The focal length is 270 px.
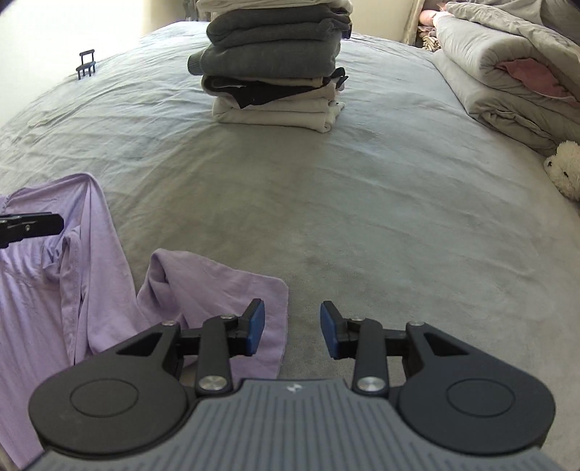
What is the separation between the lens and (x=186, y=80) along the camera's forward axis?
0.478m

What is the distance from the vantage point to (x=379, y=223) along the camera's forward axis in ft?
0.814

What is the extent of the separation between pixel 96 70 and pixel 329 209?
1101mm

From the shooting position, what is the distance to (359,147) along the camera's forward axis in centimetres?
32.8

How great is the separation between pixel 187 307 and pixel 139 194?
0.564ft

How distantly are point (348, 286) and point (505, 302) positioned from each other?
16.7 centimetres

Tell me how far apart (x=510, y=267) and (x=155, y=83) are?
72.3cm

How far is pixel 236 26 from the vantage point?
260 mm

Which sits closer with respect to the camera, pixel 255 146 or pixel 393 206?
pixel 393 206

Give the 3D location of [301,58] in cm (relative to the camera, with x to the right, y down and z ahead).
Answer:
(1.1, -22.1, 27.2)

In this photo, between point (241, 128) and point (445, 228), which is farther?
point (241, 128)

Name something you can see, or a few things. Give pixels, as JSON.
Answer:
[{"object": "white plush toy", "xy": [565, 170]}, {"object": "rolled grey duvet", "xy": [507, 83]}, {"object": "lilac sleeve", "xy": [217, 286]}, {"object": "small black stand", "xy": [86, 65]}]

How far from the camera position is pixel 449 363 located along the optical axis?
0.057 metres

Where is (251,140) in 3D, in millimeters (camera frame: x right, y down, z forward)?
(-52, -128, 326)

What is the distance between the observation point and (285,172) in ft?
0.941

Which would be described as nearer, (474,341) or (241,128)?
(474,341)

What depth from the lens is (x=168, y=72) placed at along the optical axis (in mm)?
533

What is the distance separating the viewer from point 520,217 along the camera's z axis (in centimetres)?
26.9
